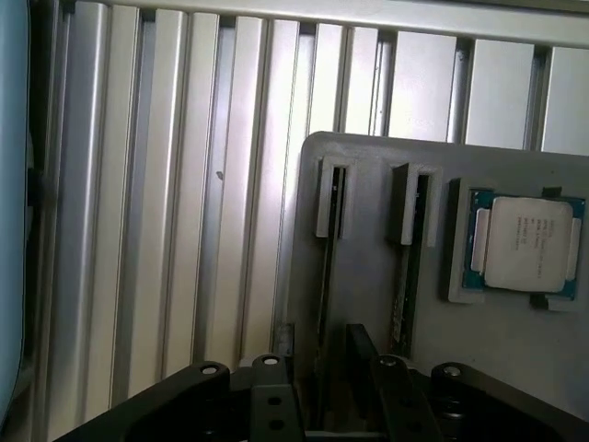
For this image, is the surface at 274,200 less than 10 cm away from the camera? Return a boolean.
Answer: false
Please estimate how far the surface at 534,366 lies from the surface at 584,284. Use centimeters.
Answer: 4.7 cm
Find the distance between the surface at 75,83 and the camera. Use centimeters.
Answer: 18.0 cm
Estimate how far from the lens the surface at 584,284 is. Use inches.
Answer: 6.6 in
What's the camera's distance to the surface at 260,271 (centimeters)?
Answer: 18.5 cm
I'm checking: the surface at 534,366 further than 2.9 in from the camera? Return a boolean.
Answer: true
